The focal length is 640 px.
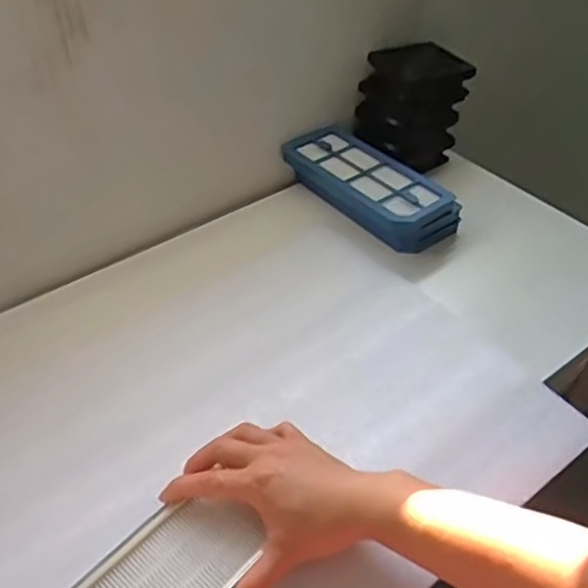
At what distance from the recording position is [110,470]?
56.1 centimetres

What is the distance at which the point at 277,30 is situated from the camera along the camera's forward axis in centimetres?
73.9

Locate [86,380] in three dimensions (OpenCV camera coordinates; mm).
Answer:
(-199, 83, 620)

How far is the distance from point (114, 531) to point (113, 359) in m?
0.173

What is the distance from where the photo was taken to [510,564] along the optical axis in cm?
38.3

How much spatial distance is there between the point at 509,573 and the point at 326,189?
0.498 meters

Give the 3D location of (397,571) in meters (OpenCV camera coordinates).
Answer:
(0.075, 0.202, 0.461)

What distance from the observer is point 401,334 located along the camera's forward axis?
61.1cm

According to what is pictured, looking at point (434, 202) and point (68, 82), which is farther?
point (434, 202)

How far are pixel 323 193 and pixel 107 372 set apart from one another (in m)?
0.336

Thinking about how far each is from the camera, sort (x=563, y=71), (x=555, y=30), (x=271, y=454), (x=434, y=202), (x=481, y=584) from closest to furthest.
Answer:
(x=481, y=584) → (x=271, y=454) → (x=434, y=202) → (x=555, y=30) → (x=563, y=71)

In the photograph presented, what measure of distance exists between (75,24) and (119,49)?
2.00 inches

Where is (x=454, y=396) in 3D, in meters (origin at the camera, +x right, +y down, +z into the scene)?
(0.145, 0.092, 0.576)

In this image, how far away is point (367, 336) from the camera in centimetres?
61.4

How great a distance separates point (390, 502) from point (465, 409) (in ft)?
0.579

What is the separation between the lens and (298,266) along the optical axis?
2.234 feet

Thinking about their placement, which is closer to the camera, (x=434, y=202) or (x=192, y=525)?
(x=192, y=525)

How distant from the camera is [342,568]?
0.466 meters

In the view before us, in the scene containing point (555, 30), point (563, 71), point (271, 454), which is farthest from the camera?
point (563, 71)

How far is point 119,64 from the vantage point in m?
0.620

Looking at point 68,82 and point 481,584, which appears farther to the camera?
point 68,82

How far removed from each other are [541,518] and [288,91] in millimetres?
570

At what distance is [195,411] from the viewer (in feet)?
1.946
